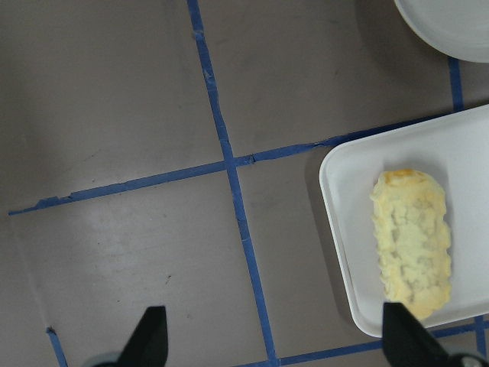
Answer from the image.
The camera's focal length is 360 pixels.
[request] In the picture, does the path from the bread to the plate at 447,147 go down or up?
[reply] Up
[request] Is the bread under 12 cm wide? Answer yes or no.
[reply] Yes
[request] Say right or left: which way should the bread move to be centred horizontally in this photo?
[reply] Left
